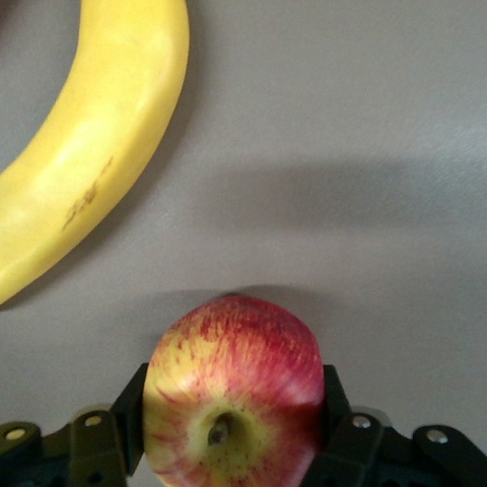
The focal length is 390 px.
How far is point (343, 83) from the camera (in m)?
0.172
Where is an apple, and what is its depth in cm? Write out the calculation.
Location: (234, 385)
Edge pixels: (144, 391), (323, 391)
Size in pixels = 323 - 144 = 179 px
Physical size ≈ 5.9 cm
Distance from the camera = focal length × physical size / size in pixels = 390 × 5.9 / 179 = 12.9 cm
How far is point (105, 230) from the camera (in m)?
0.180
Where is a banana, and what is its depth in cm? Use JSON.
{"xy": [94, 142], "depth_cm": 13.6}
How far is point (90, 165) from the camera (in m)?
0.138
